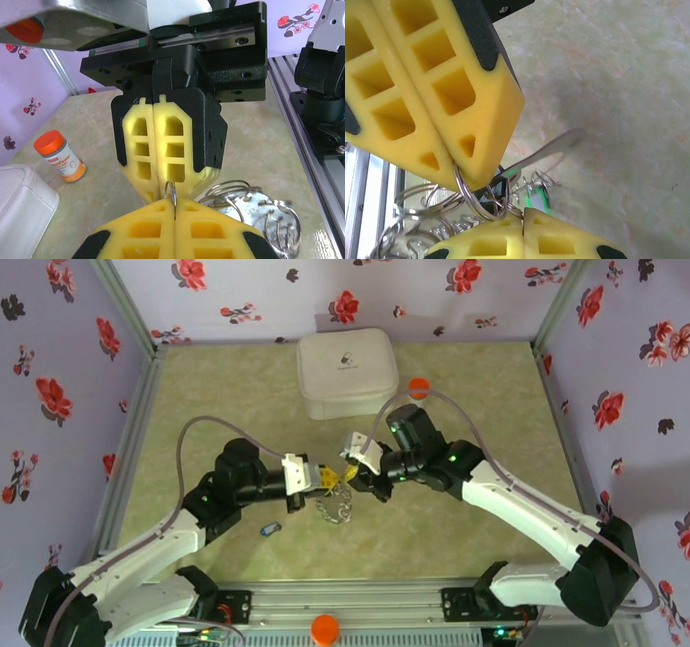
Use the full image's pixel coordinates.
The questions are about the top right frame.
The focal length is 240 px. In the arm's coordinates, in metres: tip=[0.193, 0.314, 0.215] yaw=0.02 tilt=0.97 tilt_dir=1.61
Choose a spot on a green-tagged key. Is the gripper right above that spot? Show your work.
Green-tagged key: at (553, 144)
Where the gripper would land: (528, 253)
Offset right in the image ≈ 0.039 m
Offset up in the image ≈ 0.132 m
Image right, in the arm's axes = (cos(yaw), sin(yaw)) = (cos(0.02), sin(0.02)) = (1.000, 0.020)
Image up, in the arm's axes = (-sin(yaw), cos(yaw)) = (-0.020, 1.000)
Move = offset right × image right + offset up × image up = 0.039 × (1.000, 0.020) + 0.132 × (-0.020, 1.000) = (0.036, 0.133) m
New position = tip + move = (0.193, 0.314) + (0.036, 0.133) = (0.229, 0.447) m
Length of the move = √(0.036² + 0.133²) = 0.138 m
Lined up (within 0.02 m)? 0.138 ≥ 0.02, so no
